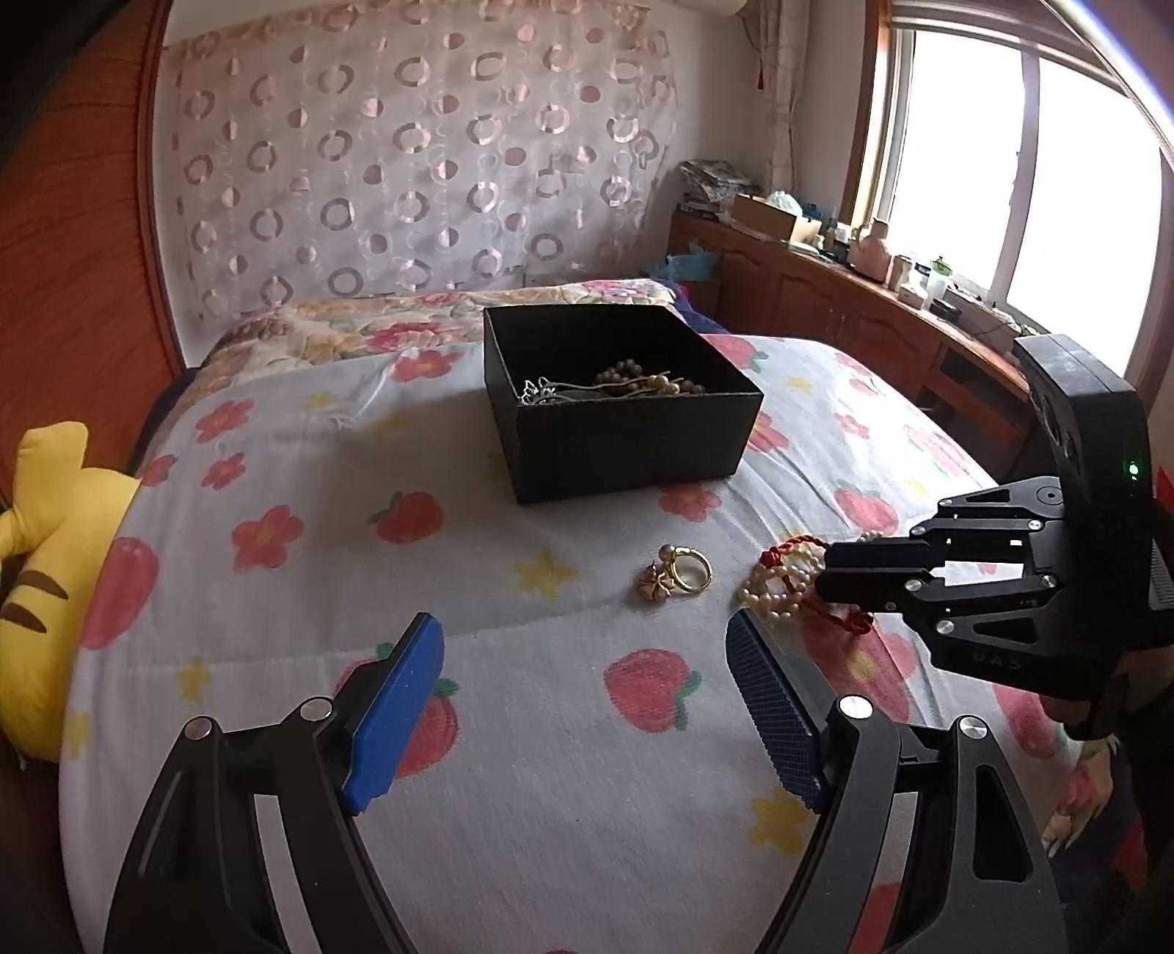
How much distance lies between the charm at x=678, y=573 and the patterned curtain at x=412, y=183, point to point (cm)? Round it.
Approx. 199 centimeters.

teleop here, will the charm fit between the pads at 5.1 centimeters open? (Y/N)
Y.

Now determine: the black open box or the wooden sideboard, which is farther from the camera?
The wooden sideboard.

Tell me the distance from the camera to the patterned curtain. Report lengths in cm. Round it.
Approx. 144 centimeters.

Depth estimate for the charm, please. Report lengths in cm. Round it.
Approx. 20 centimeters.

